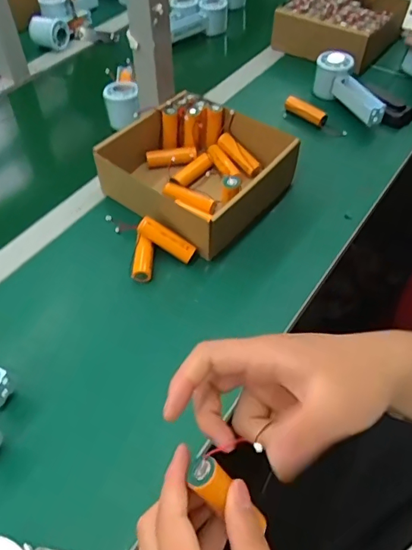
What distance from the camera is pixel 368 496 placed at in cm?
49.4

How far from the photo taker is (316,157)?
2.340ft

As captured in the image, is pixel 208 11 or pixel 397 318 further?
pixel 397 318

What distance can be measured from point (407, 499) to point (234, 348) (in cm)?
31.0

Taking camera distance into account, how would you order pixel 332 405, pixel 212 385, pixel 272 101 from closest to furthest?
1. pixel 332 405
2. pixel 212 385
3. pixel 272 101

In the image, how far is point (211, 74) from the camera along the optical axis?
98.4cm

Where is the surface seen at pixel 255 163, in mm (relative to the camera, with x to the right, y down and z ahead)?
(68, -152, 624)

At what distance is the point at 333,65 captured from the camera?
0.731m

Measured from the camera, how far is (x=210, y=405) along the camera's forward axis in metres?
0.331

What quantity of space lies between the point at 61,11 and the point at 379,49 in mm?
653

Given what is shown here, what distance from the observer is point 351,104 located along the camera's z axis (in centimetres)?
72.1

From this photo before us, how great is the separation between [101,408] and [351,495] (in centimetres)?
27.1

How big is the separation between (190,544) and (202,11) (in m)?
0.943

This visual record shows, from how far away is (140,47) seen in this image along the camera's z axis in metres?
0.573

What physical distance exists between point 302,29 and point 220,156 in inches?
15.19

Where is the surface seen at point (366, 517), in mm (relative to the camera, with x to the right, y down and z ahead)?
(158, 240, 489)

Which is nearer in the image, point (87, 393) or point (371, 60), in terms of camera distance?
point (87, 393)

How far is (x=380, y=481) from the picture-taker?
495 mm

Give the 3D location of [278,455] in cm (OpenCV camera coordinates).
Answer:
(3.8, 9.6, 25.9)

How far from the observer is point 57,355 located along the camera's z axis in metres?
0.504

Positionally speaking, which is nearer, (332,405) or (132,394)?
(332,405)

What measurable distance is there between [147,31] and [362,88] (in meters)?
0.349

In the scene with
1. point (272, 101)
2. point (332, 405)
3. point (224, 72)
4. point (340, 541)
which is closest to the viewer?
point (332, 405)
